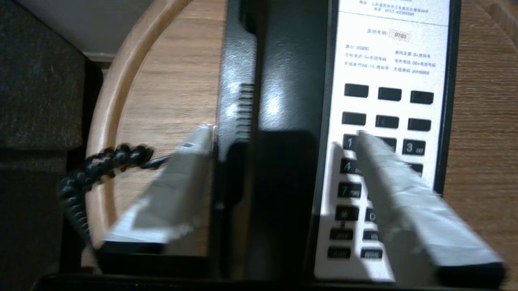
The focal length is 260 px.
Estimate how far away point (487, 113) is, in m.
0.229
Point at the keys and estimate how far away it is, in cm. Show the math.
Location: (388, 121)
Edge pixels: (376, 120), (398, 123)
Apparent size = sqrt((398 - 376)^2 + (123 - 120)^2) = 22 px
True size: about 1.6 cm
Distance from the camera = focal length * true size / apparent size = 260 * 1.6 / 22 = 18.9 cm
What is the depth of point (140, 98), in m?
0.202
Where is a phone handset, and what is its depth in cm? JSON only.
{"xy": [279, 121], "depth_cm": 16.2}
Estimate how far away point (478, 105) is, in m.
0.229
